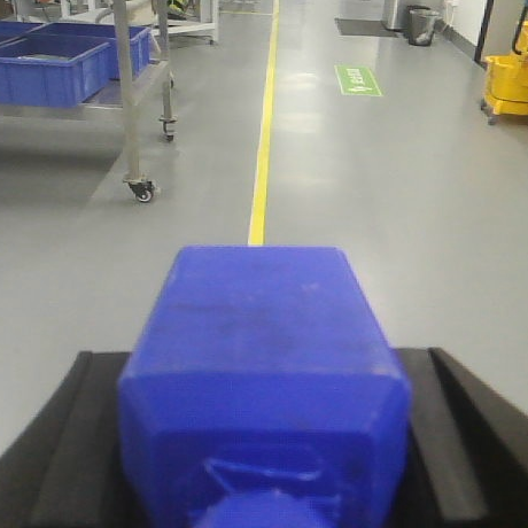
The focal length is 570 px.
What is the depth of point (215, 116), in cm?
319.5
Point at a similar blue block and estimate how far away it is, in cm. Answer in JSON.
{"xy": [261, 303], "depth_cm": 9.8}
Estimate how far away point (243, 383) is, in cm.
7.9
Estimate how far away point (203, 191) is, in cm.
238.2
